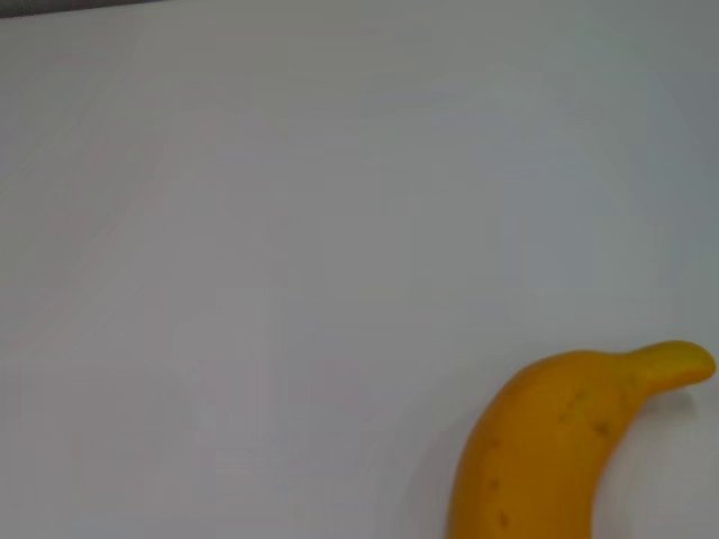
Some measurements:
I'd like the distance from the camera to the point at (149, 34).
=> 44 centimeters
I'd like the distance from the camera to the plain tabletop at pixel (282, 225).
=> 31 centimeters
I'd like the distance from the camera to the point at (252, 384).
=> 25 centimeters
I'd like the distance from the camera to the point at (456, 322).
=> 26 centimeters
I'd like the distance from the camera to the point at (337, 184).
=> 33 centimeters
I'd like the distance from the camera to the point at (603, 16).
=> 41 centimeters
